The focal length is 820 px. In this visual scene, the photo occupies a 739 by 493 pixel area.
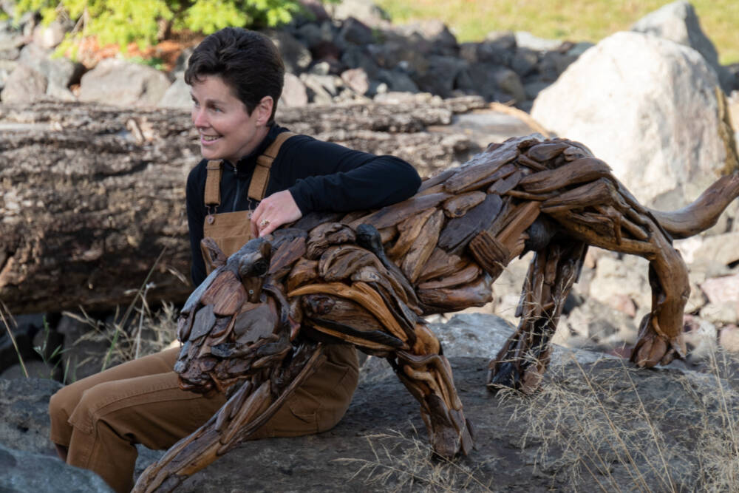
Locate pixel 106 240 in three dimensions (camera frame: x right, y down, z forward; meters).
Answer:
(-1.72, -0.04, 5.34)

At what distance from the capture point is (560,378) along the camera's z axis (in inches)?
157

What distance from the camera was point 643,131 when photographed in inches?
286

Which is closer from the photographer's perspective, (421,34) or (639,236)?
(639,236)

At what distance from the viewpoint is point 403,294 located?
115 inches

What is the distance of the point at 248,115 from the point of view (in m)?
3.18

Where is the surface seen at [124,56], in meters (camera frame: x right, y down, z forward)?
(-2.69, -2.08, 8.95)

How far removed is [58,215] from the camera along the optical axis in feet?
17.0

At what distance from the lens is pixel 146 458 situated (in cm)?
380

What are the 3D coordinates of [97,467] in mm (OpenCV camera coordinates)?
(-1005, 817, 3020)

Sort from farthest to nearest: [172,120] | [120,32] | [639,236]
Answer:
[120,32] > [172,120] > [639,236]

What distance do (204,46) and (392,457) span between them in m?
1.72

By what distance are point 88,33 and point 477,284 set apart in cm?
739

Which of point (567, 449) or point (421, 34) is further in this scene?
point (421, 34)

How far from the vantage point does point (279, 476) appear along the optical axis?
309 centimetres

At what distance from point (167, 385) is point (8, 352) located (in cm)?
380

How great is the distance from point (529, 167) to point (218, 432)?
1641 millimetres

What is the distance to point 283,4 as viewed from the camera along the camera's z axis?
9.03m

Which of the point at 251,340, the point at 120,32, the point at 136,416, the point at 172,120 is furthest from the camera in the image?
the point at 120,32

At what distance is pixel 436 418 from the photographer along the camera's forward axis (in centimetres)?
312

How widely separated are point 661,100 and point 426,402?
17.4 ft

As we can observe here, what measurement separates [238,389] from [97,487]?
32.3 inches

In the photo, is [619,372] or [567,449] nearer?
[567,449]
